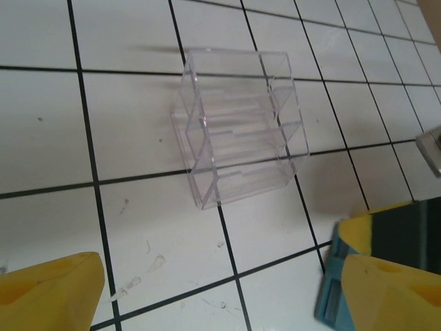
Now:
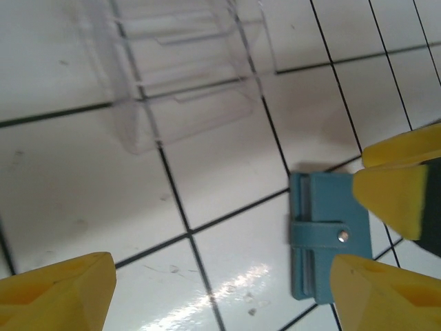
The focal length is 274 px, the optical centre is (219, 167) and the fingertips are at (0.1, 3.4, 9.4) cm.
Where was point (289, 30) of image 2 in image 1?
[315, 123]
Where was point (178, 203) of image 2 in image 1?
[230, 250]
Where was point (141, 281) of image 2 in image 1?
[198, 312]
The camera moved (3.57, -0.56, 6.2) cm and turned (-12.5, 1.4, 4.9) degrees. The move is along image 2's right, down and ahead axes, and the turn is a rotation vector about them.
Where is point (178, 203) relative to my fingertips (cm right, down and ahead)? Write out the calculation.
Same point in image 1: (230, 250)
Lens distortion: small
Corrected for the turn = (230, 250) rotated by (12.5, -1.4, -4.9) degrees = (227, 187)
Disparity in x = 227 - 178 = 49 px
Pixels from centre = 227 - 219 = 8 px
Depth = (focal length · move right - pixels from centre · move ahead) / disparity = (274 · 3.57 - 8 · 6.2) / 49 = (978.18 - 49.6) / 49 = 928.58 / 49 = 19.0 cm
Right of the camera = (x - centre x) · depth / focal length = (178 - 219) · 19.0 / 274 = -2.8 cm
Down from the camera = (y - centre y) · depth / focal length = (203 - 167) · 19.0 / 274 = 2.5 cm
Offset = (right, down, depth) - fingertips = (-2.8, 2.5, 19.0) - (0.1, 3.4, 9.4) = (-2.9, -0.9, 9.6) cm
If I closed now, would that point be between the fingertips? no
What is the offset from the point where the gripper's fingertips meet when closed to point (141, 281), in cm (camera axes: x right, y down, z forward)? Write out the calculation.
Same point in image 1: (198, 312)
Lens distortion: small
Corrected for the turn = (198, 312) rotated by (12.5, -1.4, -4.9) degrees = (202, 244)
Disparity in x = 202 - 141 = 61 px
Pixels from centre = 202 - 219 = -17 px
Depth = (focal length · move right - pixels from centre · move ahead) / disparity = (274 · 3.57 - (-17) · 6.2) / 61 = (978.18 - (-105.4)) / 61 = 1083.58 / 61 = 17.8 cm
Right of the camera = (x - centre x) · depth / focal length = (141 - 219) · 17.8 / 274 = -5.1 cm
Down from the camera = (y - centre y) · depth / focal length = (281 - 167) · 17.8 / 274 = 7.4 cm
Offset = (right, down, depth) - fingertips = (-5.1, 7.4, 17.8) - (0.1, 3.4, 9.4) = (-5.2, 4.0, 8.4) cm
If I closed now, would that point be between the fingertips? no
